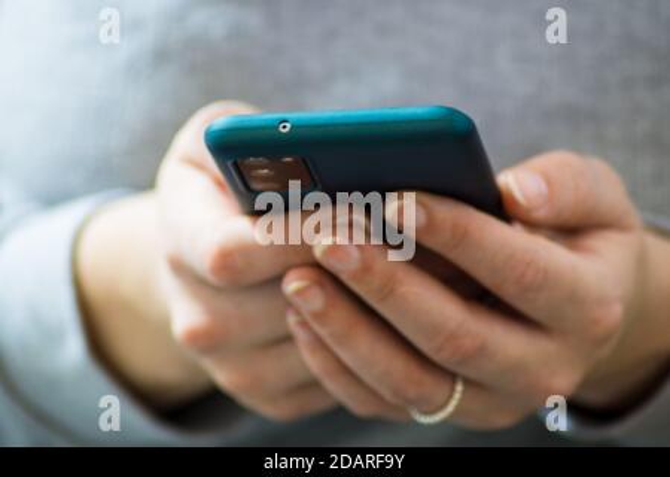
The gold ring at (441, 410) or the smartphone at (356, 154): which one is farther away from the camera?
The gold ring
